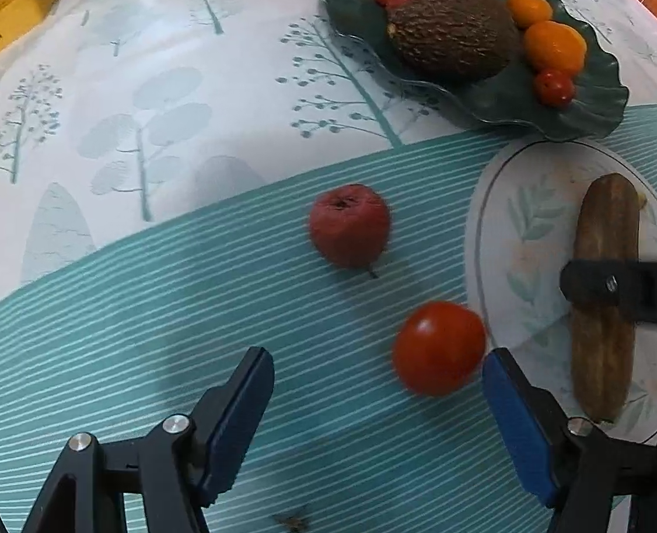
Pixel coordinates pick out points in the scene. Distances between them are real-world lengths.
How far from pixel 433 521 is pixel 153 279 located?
0.159m

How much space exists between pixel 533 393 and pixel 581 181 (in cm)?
16.3

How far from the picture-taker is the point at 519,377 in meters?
0.089

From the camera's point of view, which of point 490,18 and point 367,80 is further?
point 367,80

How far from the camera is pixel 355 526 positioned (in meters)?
0.118

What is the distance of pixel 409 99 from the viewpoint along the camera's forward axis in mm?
186

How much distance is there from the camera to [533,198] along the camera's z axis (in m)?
0.169

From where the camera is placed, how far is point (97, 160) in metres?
0.165

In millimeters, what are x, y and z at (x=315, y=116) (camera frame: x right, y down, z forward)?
(-8, -78, 178)

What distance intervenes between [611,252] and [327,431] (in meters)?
0.150

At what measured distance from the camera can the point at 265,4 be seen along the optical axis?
214 mm

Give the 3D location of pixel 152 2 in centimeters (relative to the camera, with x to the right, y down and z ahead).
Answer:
(-16.1, -22.3, 21.9)

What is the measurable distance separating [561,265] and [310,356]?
0.436 feet

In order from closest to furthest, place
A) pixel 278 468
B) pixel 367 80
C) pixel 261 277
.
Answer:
pixel 278 468 → pixel 261 277 → pixel 367 80

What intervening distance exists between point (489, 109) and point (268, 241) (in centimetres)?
13.7

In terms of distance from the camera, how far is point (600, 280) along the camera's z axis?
0.367 ft

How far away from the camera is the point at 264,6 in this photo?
213 mm

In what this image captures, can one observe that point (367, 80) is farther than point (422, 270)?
Yes

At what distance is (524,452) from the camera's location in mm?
73

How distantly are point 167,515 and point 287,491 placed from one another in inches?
3.29

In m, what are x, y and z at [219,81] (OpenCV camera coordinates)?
(-0.067, -0.107, 0.185)

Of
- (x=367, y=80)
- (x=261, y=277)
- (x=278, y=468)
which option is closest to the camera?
(x=278, y=468)
